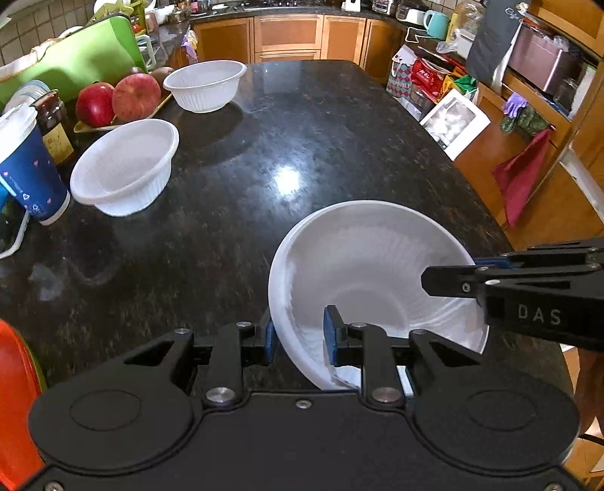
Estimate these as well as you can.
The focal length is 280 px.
**Question:** what is the distance from camera to point (466, 67) minus the distance to the apples at (119, 96)
**Answer:** 0.892 meters.

**Question:** does the dark stone tabletop at (302, 132) exceed 0.8 meters in distance from the camera
**Answer:** No.

**Question:** What depth would a depth sensor at the camera report for point (382, 310)?
**Answer:** 0.192 meters.

**Question:** What depth does the camera see point (160, 275) at?
**Answer:** 0.231 meters.

**Question:** how far past point (332, 477) is point (333, 43), depth-wise
**Answer:** 2.068 meters.

